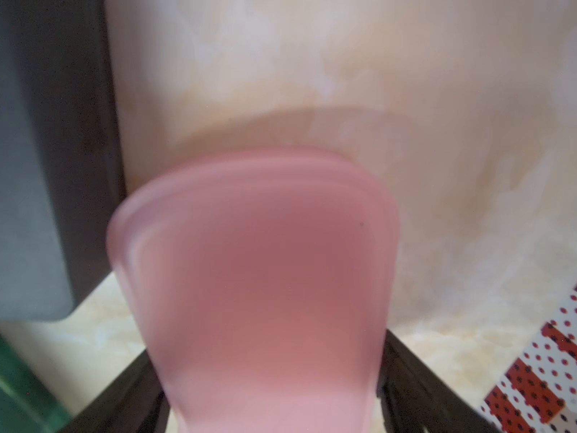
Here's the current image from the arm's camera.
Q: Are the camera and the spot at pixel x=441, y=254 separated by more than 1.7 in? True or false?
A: true
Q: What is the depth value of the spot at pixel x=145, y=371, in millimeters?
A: about 73 mm
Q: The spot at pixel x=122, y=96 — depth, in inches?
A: about 2.0 in
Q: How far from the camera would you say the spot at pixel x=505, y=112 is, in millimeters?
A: about 65 mm
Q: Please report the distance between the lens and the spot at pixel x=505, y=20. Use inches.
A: about 2.2 in
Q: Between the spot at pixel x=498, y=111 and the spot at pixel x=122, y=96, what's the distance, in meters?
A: about 0.092 m
